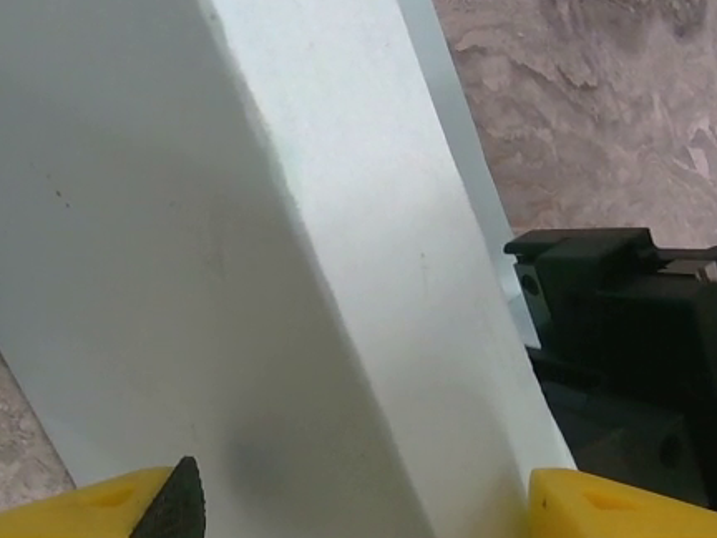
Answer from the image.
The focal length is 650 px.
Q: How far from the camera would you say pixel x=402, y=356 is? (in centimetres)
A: Close to 8 cm.
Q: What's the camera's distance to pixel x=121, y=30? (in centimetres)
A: It's 7 cm away.
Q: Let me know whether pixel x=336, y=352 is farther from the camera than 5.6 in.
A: No.
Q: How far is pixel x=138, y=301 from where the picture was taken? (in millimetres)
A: About 94 mm.
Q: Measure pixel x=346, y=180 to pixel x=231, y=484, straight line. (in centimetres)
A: About 5 cm.
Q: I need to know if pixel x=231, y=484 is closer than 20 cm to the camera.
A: Yes.
